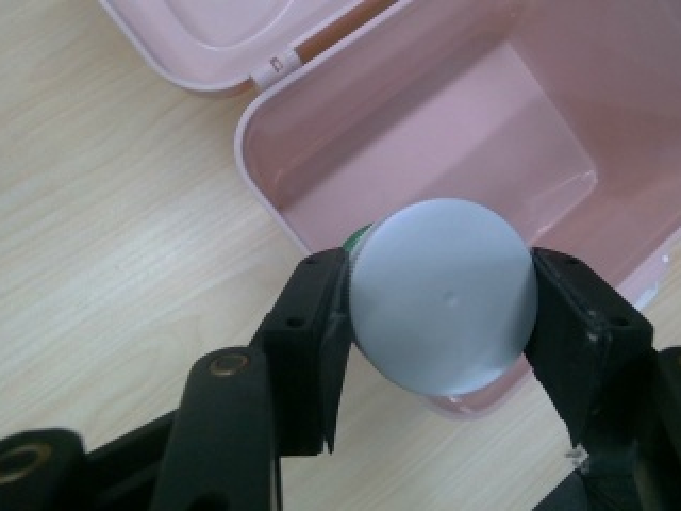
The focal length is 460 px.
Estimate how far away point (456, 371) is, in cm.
9.3
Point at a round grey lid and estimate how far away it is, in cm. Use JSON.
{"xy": [443, 307], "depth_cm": 9.3}
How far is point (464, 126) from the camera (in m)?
0.323
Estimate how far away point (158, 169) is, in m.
0.286
